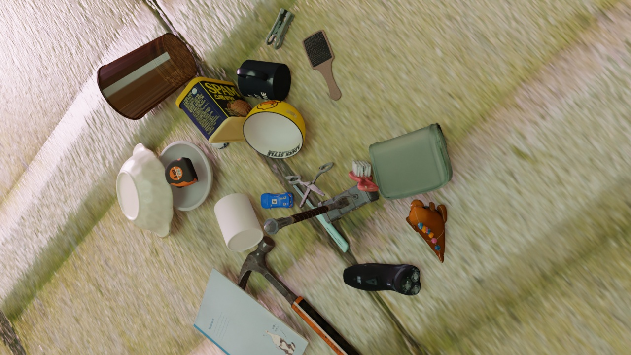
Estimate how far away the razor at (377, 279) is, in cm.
80.3
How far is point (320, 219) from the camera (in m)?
0.86
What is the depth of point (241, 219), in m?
0.88
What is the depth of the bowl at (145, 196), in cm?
99.0
